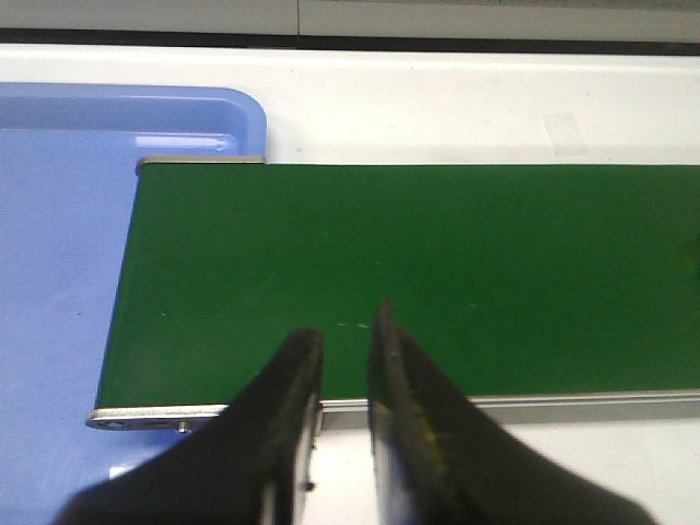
<question>From the camera's viewpoint, is the surface at (360,498) closer in than the blue tray at (54,273)?</question>
<answer>yes</answer>
<question>Estimate the distance from the camera to the surface at (359,265). Roughly is fine. Reply in plain English.</question>
<answer>31 cm from the camera.</answer>
<question>Report the depth value at the surface at (191,170). Roughly is fine. Reply in plain English.</question>
<answer>I'd say 33 cm.</answer>
<question>In this picture, how far from the camera is the surface at (368,342)? Roughly is fine. Reply in plain English.</question>
<answer>I'd say 28 cm.</answer>
<question>Quick one: depth of the surface at (105,314)? Roughly is fine. Reply in plain English.</question>
<answer>The depth is 34 cm.</answer>
<question>Report the depth value at the surface at (539,251). Roughly is fine. Reply in plain English.</question>
<answer>That's 32 cm.</answer>
<question>Estimate the distance from the camera to the surface at (288,458). Roughly is fine. Reply in plain English.</question>
<answer>Roughly 8 cm from the viewpoint.</answer>
<question>Now find how far the blue tray at (54,273) is from the surface at (368,342). Roughly is fine. Reply in plain English.</question>
<answer>Around 22 cm, point to point.</answer>
